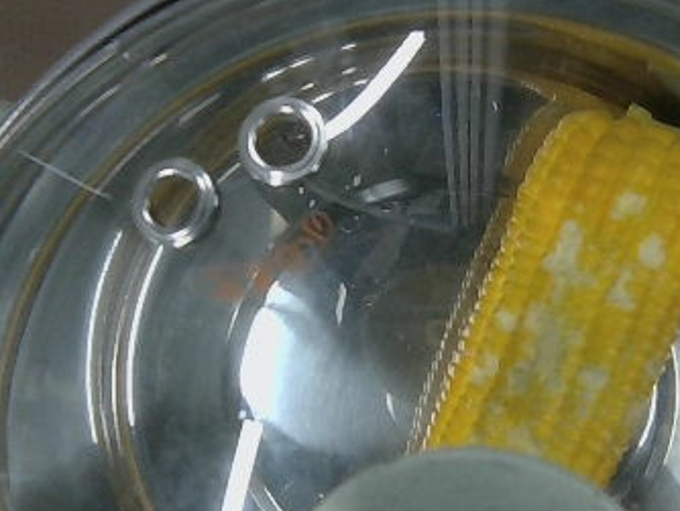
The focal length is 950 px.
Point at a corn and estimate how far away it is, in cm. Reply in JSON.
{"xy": [615, 224], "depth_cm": 21.6}
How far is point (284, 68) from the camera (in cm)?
20.3
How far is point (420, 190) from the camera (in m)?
0.28
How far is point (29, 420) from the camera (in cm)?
22.4
